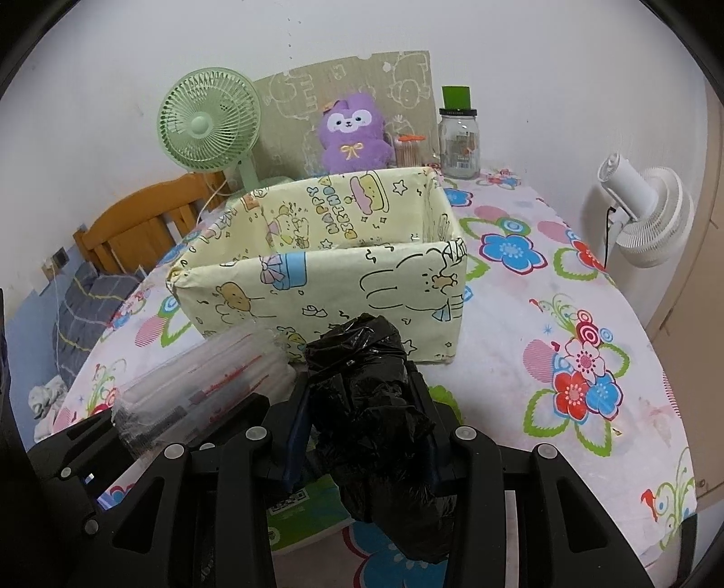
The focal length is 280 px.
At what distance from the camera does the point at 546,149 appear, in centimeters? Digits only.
48.6
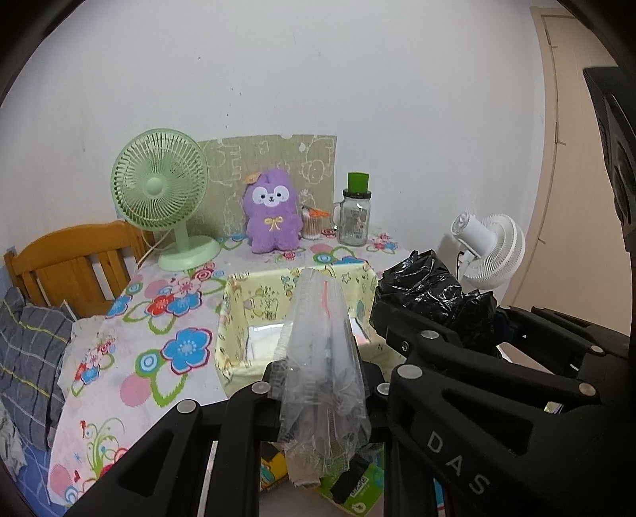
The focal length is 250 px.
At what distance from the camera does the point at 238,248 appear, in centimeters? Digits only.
60.3
